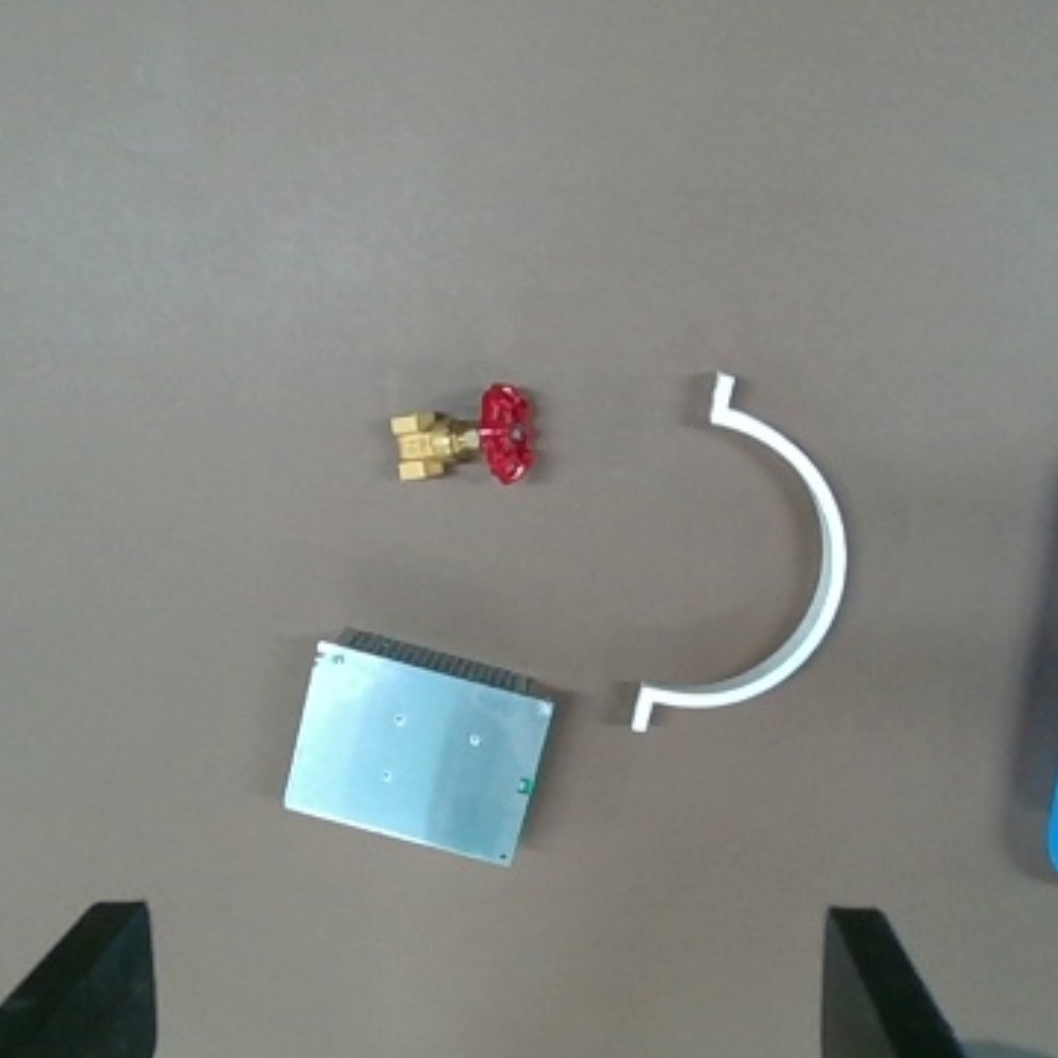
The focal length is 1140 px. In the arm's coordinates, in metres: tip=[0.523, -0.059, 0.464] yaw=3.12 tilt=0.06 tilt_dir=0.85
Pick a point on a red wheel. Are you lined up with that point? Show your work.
Red wheel: pixel (506, 421)
Going straight down, the gripper lands at: (573, 536)
Error right in the image ≈ -0.031 m
Error up in the image ≈ 0.065 m
Image right, in the arm's axes = (cos(yaw), sin(yaw)) = (cos(3.12), sin(3.12)) = (-1.000, 0.022)
Image up, in the arm's axes = (-sin(yaw), cos(yaw)) = (-0.022, -1.000)
Move = error right × image right + error up × image up = -0.031 × (-1.000, 0.022) + 0.065 × (-0.022, -1.000) = (0.030, -0.066) m
Goal = tip + move = (0.523, -0.059) + (0.030, -0.066) = (0.553, -0.125) m
Distance to move = √(0.030² + (-0.066)²) = 0.072 m
Lined up (within 0.02 m)? 0.072 ≥ 0.02, so no
